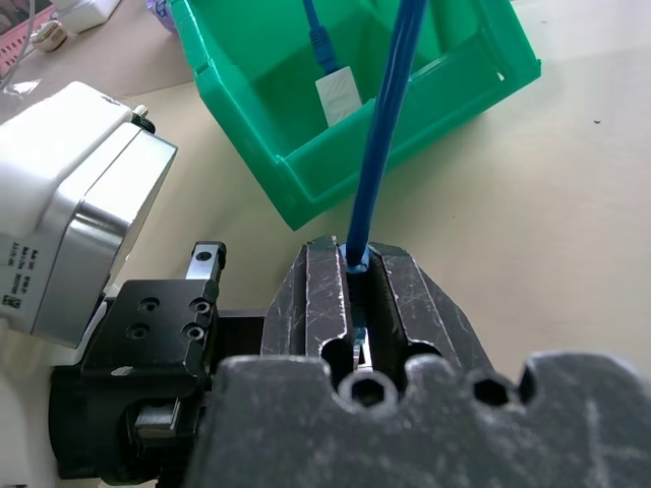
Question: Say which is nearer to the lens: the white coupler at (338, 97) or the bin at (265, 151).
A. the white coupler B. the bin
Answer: B.

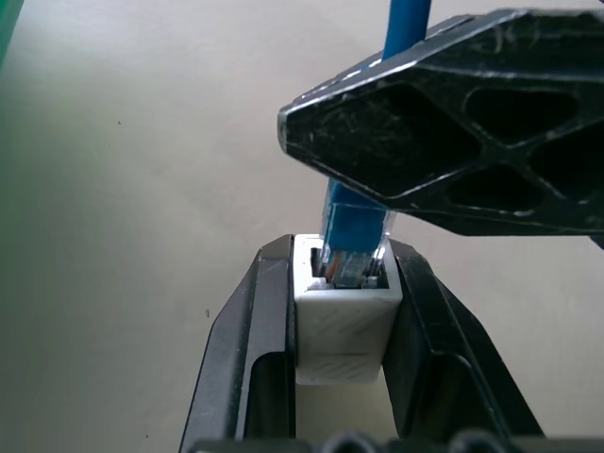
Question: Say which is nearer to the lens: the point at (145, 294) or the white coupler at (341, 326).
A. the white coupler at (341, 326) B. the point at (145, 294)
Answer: A.

